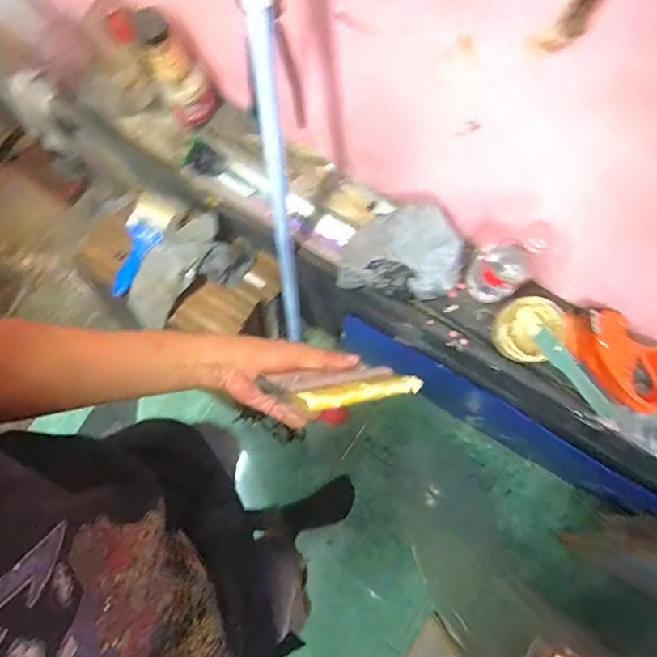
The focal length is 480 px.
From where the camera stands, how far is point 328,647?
1319 mm

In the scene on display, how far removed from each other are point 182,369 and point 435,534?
117.0cm

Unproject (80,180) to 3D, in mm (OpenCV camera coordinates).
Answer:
(-947, -564, 1844)

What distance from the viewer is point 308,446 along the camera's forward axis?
1.45 metres

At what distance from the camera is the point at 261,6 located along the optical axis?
41.4 centimetres

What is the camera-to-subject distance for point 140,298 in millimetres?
945

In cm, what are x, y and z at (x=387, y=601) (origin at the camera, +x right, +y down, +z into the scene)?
(16.2, 75.6, 133.7)

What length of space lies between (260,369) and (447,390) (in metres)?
0.98

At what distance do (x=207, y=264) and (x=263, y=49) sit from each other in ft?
1.75

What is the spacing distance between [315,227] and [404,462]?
0.87 metres

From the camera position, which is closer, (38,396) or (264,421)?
(38,396)

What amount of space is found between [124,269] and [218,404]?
58.3 cm

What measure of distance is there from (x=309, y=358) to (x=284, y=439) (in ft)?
3.35

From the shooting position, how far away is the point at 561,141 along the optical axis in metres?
0.48

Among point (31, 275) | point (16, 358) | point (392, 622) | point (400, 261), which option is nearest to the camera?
point (16, 358)

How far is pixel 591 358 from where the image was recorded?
0.70m

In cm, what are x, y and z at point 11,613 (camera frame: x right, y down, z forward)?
(-13.6, 12.2, 20.7)

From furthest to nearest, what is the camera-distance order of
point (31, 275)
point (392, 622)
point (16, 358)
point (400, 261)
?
point (31, 275), point (392, 622), point (400, 261), point (16, 358)

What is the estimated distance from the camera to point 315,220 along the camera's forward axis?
79.0 centimetres

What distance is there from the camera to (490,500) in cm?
136.9

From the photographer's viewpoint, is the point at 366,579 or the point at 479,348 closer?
the point at 479,348

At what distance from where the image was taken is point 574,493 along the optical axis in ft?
4.51
